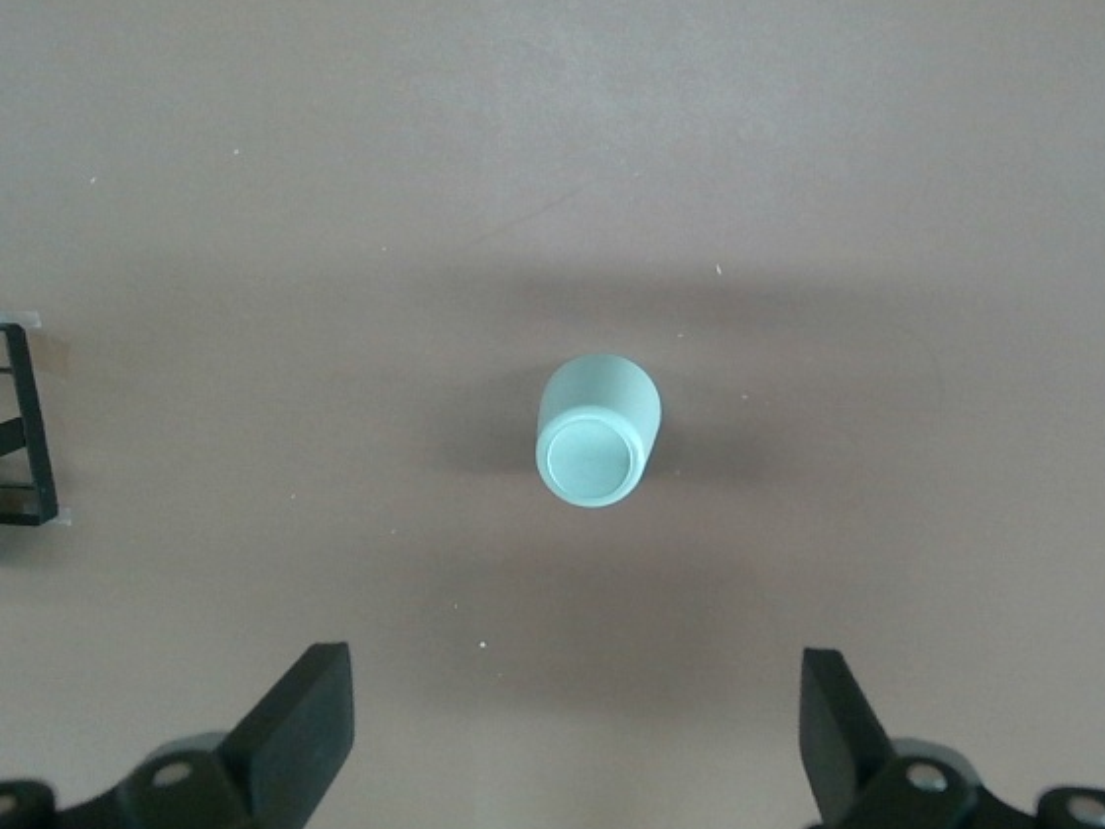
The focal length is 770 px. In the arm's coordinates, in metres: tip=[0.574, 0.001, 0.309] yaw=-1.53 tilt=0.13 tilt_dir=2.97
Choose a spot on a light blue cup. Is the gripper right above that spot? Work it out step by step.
Light blue cup: pixel (601, 404)
Going straight down, the gripper lands at: (624, 374)
Error right in the image ≈ -0.011 m
Error up in the image ≈ -0.006 m
Image right, in the arm's axes = (cos(yaw), sin(yaw)) = (cos(-1.53), sin(-1.53)) = (0.041, -0.999)
Image up, in the arm's axes = (-sin(yaw), cos(yaw)) = (0.999, 0.041)
Move = error right × image right + error up × image up = -0.011 × (0.041, -0.999) + (-0.006) × (0.999, 0.041) = (-0.006, 0.011) m
Target = tip + move = (0.574, 0.001) + (-0.006, 0.011) = (0.568, 0.012) m
Length of the move = √((-0.006)² + 0.011²) = 0.013 m
Lined up (within 0.02 m)? 0.013 < 0.02, so yes
